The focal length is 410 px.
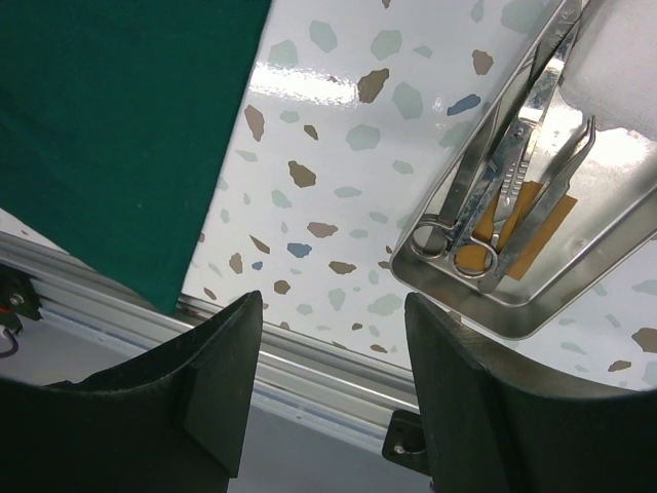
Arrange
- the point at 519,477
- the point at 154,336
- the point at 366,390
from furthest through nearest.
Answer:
the point at 154,336 → the point at 366,390 → the point at 519,477

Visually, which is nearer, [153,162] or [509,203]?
[509,203]

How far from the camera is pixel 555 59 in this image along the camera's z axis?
163 millimetres

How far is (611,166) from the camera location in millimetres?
184

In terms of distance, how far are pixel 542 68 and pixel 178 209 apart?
24.4 centimetres

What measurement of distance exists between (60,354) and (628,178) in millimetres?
620

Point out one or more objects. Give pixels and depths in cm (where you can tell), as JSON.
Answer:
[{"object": "ring-handled steel instrument", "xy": [472, 221]}, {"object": "orange card", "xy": [543, 238], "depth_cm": 21.4}, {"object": "small rectangular steel tray", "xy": [513, 320], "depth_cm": 23.2}]

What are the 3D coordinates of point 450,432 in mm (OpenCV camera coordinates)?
(26, 41, 92)

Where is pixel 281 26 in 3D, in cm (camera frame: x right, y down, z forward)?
(-2.7, -11.3, 20.0)

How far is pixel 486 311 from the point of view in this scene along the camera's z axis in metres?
0.24

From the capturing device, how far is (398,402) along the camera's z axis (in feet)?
1.10

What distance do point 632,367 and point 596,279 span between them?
97 mm

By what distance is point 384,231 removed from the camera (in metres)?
0.25

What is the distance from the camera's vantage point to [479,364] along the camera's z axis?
8.2 centimetres

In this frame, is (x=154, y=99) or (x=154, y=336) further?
(x=154, y=336)

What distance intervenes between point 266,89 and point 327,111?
3.7 cm

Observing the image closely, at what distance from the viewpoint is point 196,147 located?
25.8 centimetres

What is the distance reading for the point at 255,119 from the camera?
0.23 m
